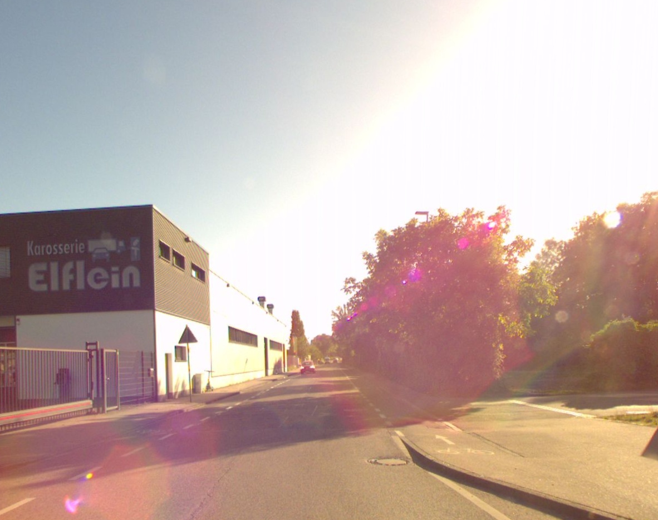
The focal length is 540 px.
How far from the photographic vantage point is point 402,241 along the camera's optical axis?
2535cm

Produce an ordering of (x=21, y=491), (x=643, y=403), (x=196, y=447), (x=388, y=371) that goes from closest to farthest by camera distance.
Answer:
1. (x=21, y=491)
2. (x=196, y=447)
3. (x=643, y=403)
4. (x=388, y=371)

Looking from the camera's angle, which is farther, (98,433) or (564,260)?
(564,260)

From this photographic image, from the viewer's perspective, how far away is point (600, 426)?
11.1 meters

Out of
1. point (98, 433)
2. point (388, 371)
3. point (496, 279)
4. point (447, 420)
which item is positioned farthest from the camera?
point (388, 371)

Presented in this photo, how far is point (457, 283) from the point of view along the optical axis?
22427 mm

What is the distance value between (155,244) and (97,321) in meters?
4.06

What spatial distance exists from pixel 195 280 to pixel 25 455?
20.2 meters

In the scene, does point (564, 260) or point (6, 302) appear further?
point (564, 260)

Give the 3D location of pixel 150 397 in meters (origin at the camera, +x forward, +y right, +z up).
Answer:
(21.48, -7.46, -5.64)

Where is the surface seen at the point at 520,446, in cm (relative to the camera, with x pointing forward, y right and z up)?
(907, 326, -314)

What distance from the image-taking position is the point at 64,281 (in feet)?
73.5

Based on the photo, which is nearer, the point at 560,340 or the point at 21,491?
the point at 21,491

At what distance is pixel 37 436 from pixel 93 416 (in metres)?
4.38

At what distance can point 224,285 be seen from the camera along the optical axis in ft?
122

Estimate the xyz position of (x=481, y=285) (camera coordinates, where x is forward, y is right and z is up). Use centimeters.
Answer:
(2202, 597, -110)

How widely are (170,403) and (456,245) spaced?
549 inches

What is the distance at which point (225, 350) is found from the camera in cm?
3596

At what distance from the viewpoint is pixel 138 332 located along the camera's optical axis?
22.1 meters

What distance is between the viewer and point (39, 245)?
74.7ft

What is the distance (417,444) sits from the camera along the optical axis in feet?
31.4

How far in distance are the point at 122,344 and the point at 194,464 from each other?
15.5 m

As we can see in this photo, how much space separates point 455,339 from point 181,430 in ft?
42.9
